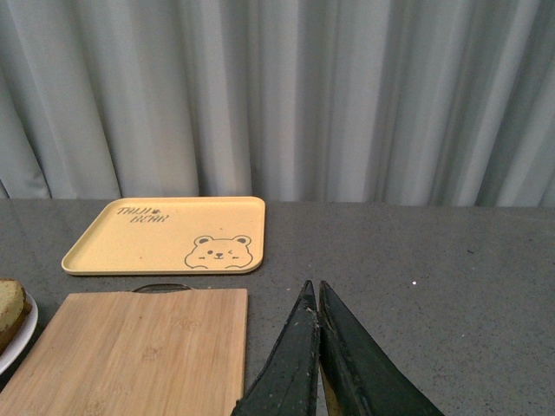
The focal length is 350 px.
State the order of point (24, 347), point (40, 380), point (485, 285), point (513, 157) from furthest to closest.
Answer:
point (513, 157)
point (485, 285)
point (24, 347)
point (40, 380)

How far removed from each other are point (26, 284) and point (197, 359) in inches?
12.48

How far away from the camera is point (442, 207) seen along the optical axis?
2.295ft

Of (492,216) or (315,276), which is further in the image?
(492,216)

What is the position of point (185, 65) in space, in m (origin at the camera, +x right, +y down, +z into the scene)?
(-0.165, -0.262, 0.611)

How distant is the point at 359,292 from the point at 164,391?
0.276 metres

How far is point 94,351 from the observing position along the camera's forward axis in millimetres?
386

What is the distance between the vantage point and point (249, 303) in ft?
1.529

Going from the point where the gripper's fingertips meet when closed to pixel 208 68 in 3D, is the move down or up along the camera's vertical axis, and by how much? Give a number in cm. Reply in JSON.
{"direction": "up", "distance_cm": 27.1}

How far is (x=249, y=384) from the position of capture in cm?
36.3

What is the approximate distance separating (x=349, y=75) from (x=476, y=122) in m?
0.253

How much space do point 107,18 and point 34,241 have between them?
0.398 meters

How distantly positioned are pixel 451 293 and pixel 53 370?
1.642ft

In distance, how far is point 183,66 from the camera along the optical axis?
0.608m

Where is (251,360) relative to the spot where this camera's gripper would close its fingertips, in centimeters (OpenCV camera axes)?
(-3.7, 14.5, 28.9)

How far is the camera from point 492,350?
1.308 feet

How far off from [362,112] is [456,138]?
200 mm

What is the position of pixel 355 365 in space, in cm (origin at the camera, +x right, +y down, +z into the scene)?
(1.5, 3.0, 6.7)

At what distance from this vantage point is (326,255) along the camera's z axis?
0.561 m

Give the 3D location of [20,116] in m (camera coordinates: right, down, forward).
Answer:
(-0.496, -0.185, 0.658)

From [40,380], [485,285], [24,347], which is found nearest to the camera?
[40,380]

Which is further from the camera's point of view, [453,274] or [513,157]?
[513,157]

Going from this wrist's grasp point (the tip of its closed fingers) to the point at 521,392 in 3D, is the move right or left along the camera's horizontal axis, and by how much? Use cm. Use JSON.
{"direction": "right", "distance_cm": 24.4}

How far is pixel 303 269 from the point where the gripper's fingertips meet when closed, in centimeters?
43.4

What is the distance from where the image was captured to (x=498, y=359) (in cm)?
38.8

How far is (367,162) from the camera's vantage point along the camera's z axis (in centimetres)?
67.9

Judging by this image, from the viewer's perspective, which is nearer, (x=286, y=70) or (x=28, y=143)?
(x=286, y=70)
